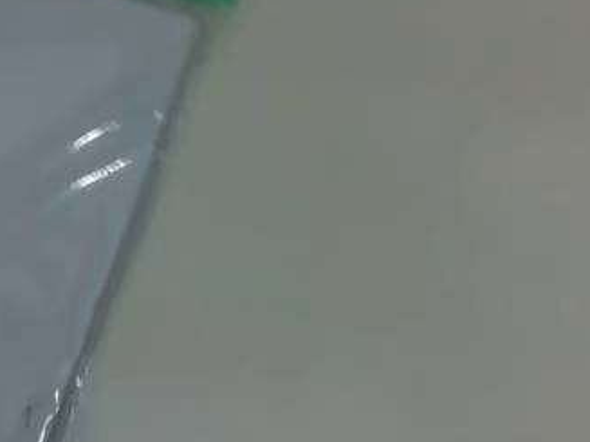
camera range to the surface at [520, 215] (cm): 41
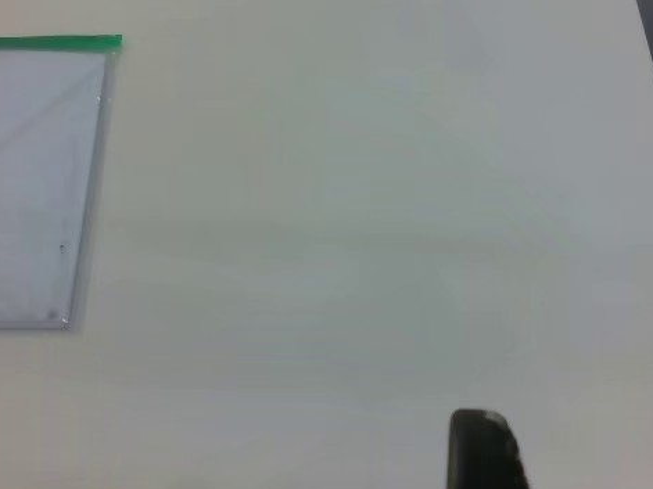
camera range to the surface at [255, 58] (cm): 62
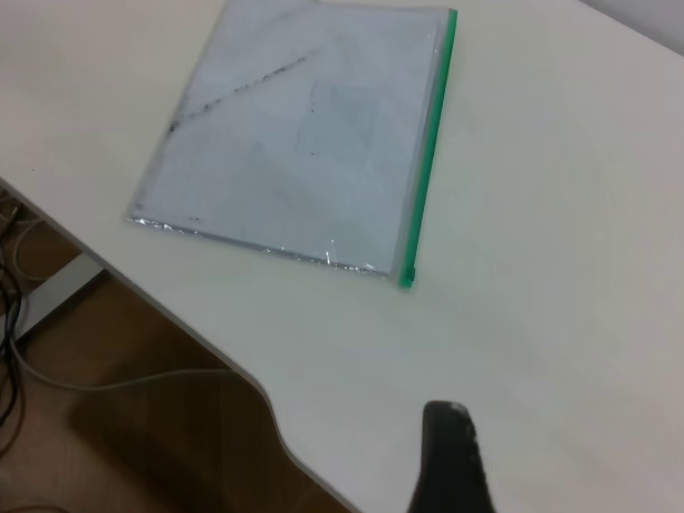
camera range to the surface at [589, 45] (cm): 72
